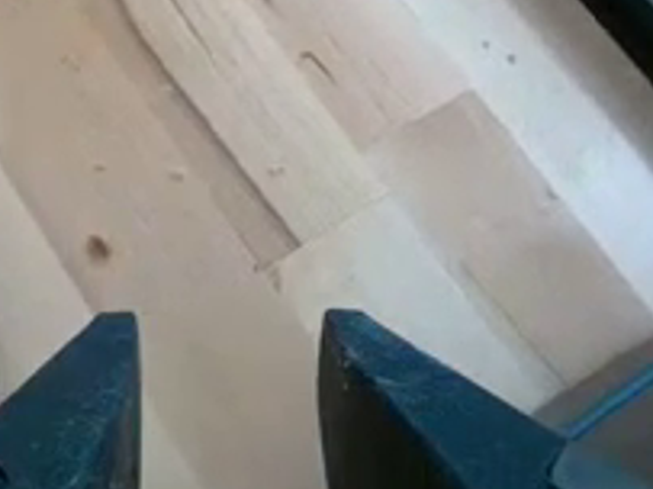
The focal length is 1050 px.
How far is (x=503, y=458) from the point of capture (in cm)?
7.7

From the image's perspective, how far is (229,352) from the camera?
26.3cm

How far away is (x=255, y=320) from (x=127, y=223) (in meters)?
0.041

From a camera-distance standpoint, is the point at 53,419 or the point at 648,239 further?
the point at 648,239

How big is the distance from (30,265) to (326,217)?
0.080 meters

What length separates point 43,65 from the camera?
0.275m

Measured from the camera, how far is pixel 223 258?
27.1 centimetres

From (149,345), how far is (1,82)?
0.269ft

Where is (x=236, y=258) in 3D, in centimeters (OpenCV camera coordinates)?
(-2.4, 0.4, 27.2)

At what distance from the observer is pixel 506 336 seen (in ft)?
0.945

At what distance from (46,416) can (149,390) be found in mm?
177

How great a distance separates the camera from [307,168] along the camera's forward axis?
0.289 metres

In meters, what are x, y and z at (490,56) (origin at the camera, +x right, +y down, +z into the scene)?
(0.047, -0.057, 0.322)

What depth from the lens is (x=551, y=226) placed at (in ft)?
1.003

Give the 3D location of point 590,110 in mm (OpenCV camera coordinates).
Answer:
(76, -40, 325)

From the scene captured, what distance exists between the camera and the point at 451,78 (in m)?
0.315

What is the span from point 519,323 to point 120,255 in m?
0.107

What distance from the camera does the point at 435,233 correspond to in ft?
0.963
